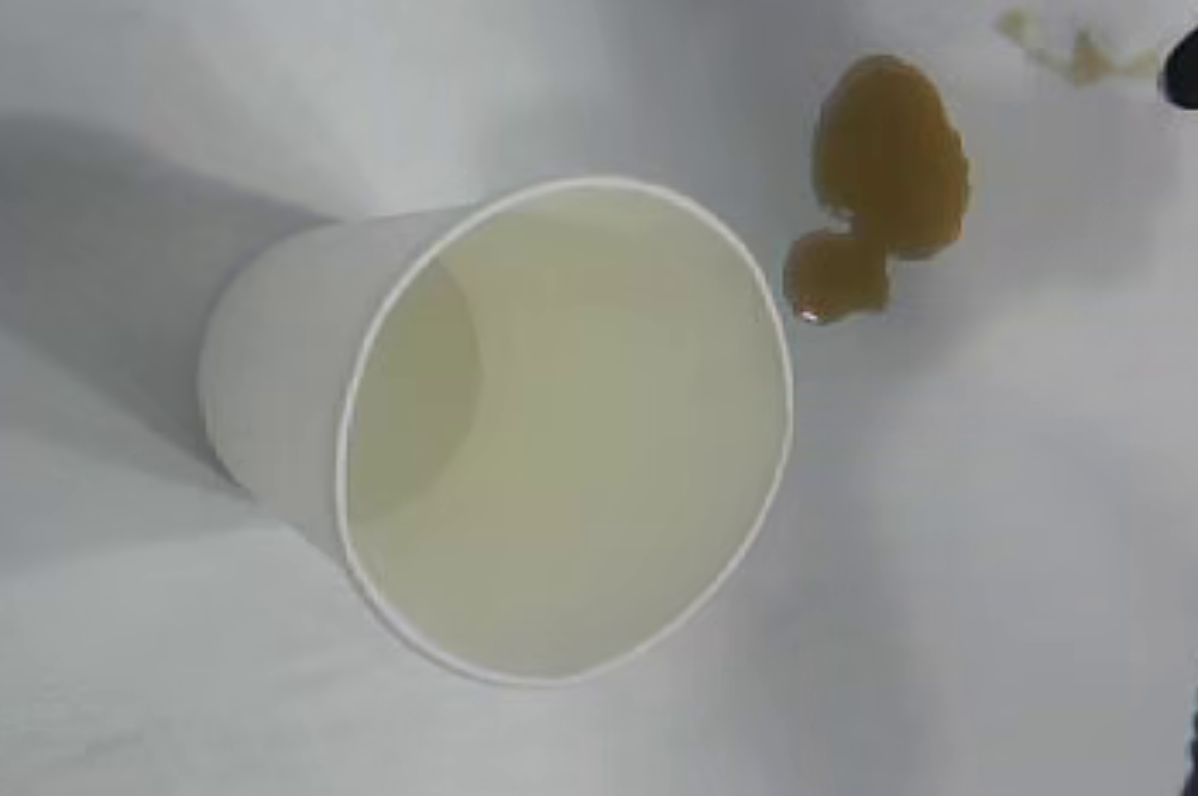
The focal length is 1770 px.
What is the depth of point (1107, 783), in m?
0.41
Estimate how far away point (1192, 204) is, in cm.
42.2
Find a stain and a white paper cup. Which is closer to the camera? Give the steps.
Stain: pixel (890, 166), depth: about 36.9 cm
White paper cup: pixel (516, 406), depth: about 32.1 cm
Depths: 32.1 < 36.9
Closer to the camera: white paper cup
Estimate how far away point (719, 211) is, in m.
0.35
